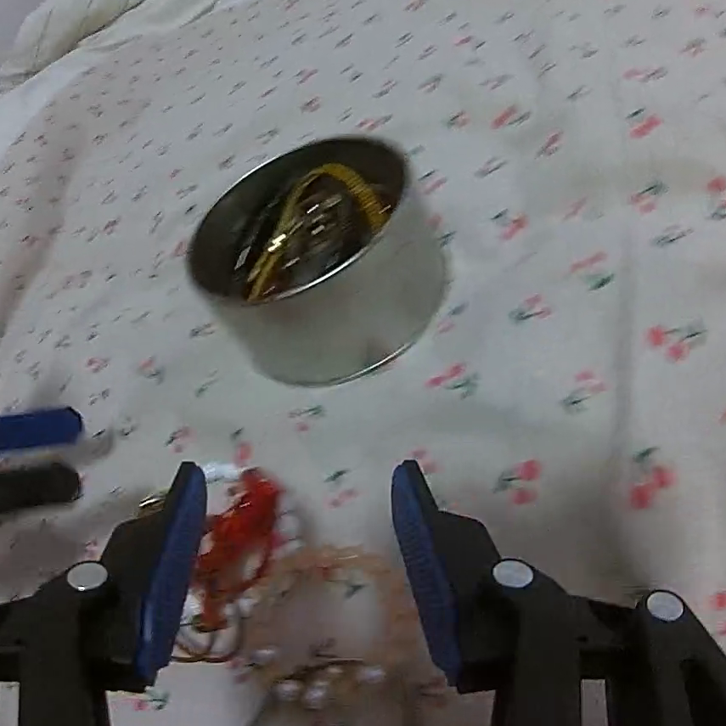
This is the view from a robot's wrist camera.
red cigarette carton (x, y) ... Red cigarette carton not visible.
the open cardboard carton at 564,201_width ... Open cardboard carton not visible.
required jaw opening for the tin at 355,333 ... 0.083 m.
